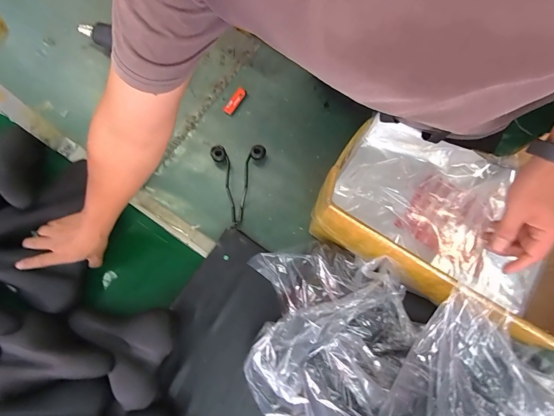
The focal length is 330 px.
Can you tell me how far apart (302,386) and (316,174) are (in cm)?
42.9

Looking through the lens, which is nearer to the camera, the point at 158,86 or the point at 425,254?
the point at 158,86

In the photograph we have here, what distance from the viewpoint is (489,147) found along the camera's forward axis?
66.0 cm

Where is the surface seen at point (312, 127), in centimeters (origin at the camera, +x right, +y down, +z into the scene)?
(8.4, -19.4, 78.6)

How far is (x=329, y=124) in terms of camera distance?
785mm

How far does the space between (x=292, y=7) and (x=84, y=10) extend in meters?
0.998

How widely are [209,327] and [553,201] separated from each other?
0.589 meters

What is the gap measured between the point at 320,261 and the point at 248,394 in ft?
0.932

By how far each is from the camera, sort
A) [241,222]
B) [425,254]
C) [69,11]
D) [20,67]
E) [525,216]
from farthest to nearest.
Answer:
[69,11] > [20,67] > [241,222] > [425,254] > [525,216]

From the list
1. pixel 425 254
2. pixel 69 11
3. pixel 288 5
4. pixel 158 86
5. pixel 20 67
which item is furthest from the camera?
pixel 69 11

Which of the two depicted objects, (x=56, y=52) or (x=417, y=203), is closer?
(x=417, y=203)

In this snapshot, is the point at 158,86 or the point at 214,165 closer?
the point at 158,86

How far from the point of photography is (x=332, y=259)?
62.8 cm

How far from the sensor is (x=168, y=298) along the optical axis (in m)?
0.764

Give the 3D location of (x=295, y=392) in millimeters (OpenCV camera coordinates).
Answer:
(29, 292, 522)

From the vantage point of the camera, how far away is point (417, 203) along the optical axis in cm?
66.1

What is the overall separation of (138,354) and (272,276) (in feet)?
0.889

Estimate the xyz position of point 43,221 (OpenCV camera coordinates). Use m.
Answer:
(-0.472, 0.027, 0.649)

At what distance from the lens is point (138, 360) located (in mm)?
542

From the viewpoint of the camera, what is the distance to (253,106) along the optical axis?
80.4 centimetres

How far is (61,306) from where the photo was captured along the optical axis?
625mm

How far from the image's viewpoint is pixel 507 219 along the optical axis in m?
0.460

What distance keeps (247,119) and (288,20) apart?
0.525 meters
